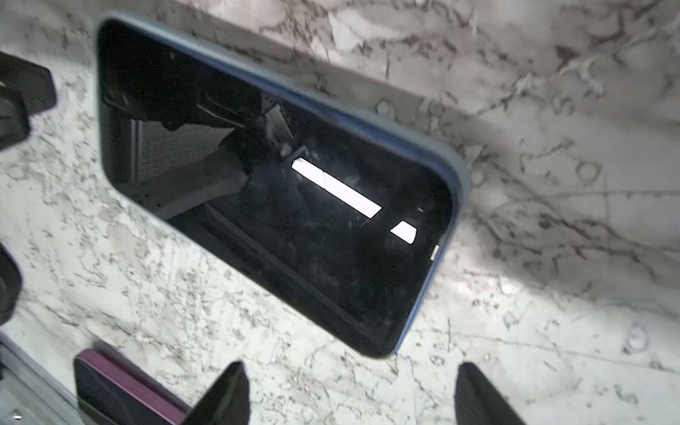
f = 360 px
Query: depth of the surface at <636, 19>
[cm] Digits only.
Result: 7.8
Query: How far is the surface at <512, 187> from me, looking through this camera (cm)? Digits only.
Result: 10.4
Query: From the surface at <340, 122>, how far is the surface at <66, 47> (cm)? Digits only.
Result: 14.1
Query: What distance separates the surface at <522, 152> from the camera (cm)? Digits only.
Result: 10.0
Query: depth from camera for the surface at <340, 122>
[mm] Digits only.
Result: 111
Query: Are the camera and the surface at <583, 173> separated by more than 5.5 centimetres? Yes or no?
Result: Yes
